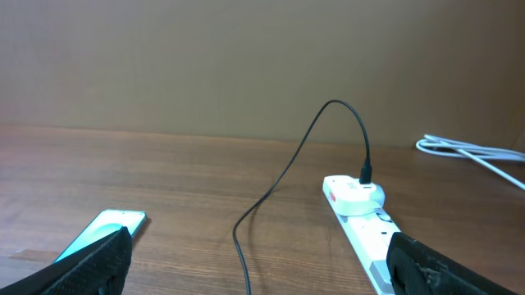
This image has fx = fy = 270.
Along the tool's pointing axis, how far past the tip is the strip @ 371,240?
0.171 metres.
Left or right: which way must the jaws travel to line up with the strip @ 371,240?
Right.
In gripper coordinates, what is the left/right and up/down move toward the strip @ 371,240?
Right 0.132 metres / down 0.163 metres.
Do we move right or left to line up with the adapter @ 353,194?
Right.
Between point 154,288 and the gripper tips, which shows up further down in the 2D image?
Point 154,288.
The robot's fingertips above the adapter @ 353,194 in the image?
No.
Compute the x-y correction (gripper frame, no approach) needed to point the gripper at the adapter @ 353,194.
Right 0.122 metres / down 0.132 metres.
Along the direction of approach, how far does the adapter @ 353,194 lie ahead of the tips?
0.221 metres.
